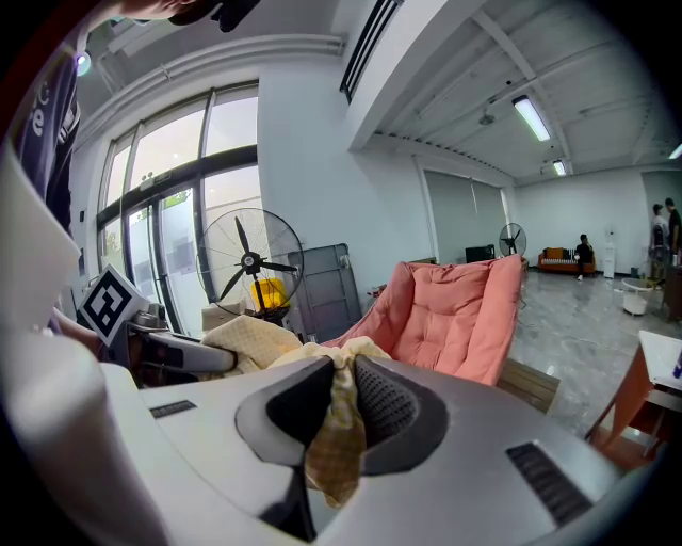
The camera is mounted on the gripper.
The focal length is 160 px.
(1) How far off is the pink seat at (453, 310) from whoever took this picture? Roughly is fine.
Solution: I'd say 0.6m.
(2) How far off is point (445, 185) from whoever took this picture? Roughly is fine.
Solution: I'd say 2.7m.
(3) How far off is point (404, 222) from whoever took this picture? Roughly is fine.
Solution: I'd say 2.3m.
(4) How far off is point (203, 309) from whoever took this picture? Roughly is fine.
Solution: I'd say 1.5m.
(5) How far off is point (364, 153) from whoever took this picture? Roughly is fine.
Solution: I'd say 2.0m.
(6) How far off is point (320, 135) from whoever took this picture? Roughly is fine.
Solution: I'd say 1.8m.
